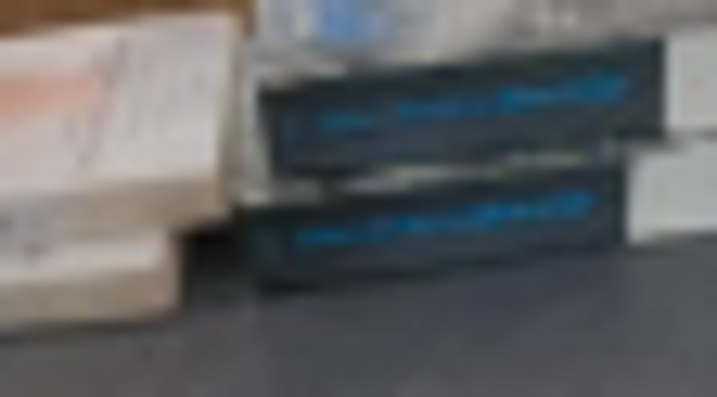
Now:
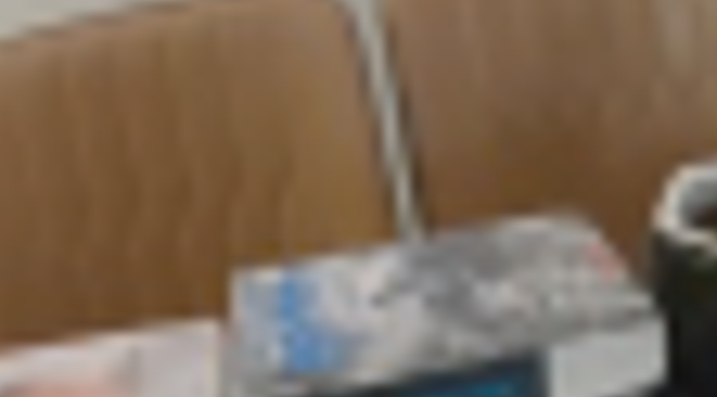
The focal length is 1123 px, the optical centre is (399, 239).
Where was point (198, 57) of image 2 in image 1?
out of view
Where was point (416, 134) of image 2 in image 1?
out of view
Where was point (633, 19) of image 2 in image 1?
out of view
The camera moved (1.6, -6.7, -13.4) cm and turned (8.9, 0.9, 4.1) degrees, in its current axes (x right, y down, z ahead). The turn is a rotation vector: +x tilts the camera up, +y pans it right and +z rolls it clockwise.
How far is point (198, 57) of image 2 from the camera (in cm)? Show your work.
Same point in image 1: out of view, so can't triangulate
Estimated depth: about 98.1 cm
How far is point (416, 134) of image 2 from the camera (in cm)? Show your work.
Same point in image 1: out of view, so can't triangulate
Estimated depth: about 109.3 cm
